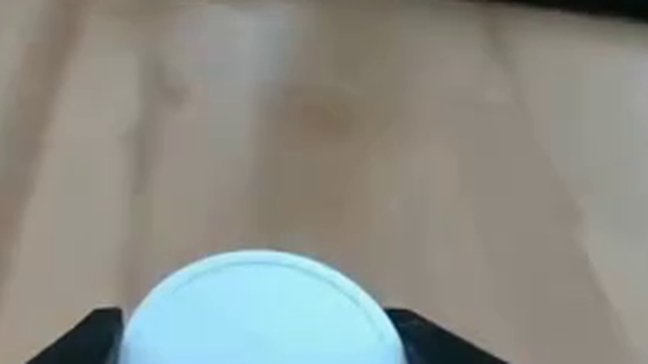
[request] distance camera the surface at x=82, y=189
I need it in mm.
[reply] About 306 millimeters.
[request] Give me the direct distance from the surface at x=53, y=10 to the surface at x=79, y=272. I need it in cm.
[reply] About 19.5 centimeters.
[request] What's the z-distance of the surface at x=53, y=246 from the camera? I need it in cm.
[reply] About 27.9 centimeters.
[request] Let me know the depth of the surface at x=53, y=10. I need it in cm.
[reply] About 40.8 centimeters.
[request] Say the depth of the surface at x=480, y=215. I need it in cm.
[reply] About 35.7 centimeters.
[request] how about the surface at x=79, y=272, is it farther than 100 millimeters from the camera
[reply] Yes.
